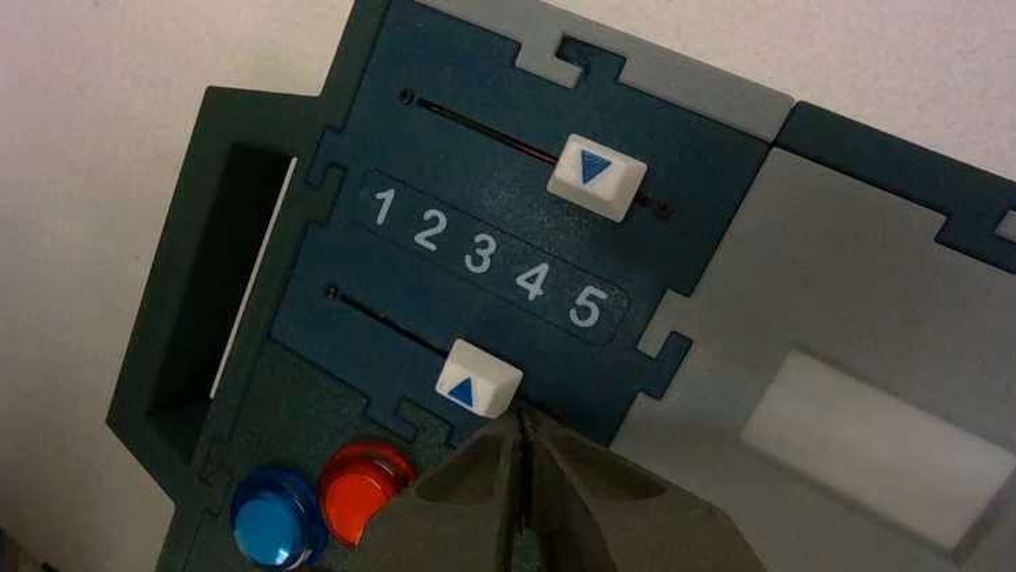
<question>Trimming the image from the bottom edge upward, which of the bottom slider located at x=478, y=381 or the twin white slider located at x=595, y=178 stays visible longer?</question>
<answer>the twin white slider</answer>
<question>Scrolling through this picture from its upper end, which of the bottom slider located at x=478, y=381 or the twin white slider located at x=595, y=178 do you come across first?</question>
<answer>the twin white slider</answer>
